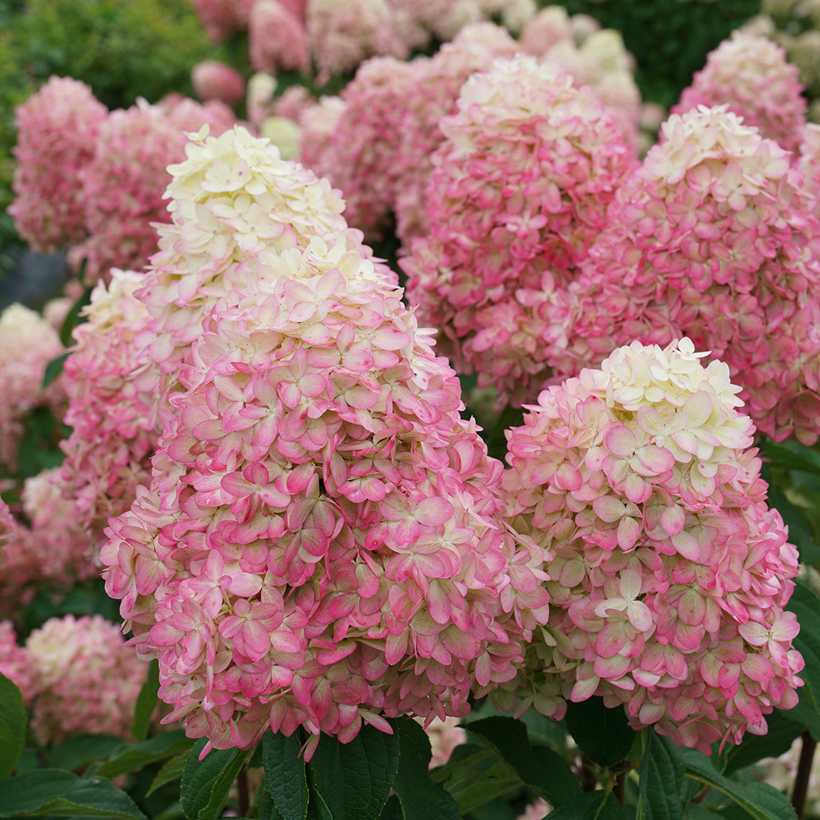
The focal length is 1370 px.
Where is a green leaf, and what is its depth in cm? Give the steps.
Location: (528, 759)
Endpoints: (478, 720), (575, 796)
Size in pixels = sqrt((575 - 478)^2 + (796 - 720)^2) = 123 px
True size: about 5.4 cm
Depth = focal length * true size / size in pixels = 1370 * 5.4 / 123 = 60.1 cm
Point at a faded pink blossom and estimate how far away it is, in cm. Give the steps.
Location: (513, 217)
Endpoints: (479, 385), (548, 62)
Size in pixels = sqrt((548 - 479)^2 + (385 - 62)^2) = 330 px
True size: about 16.7 cm
Depth = focal length * true size / size in pixels = 1370 * 16.7 / 330 = 69.3 cm
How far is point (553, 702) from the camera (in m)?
0.547
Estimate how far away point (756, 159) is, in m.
0.613
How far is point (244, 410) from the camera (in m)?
0.483
